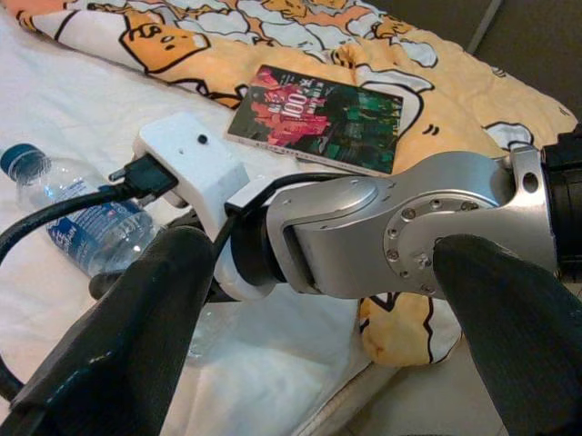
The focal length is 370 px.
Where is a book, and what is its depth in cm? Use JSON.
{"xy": [336, 124], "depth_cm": 47.1}
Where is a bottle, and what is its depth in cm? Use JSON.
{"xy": [104, 236], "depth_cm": 27.1}
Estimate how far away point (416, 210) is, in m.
0.160
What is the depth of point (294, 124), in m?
0.465
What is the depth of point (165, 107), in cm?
47.5
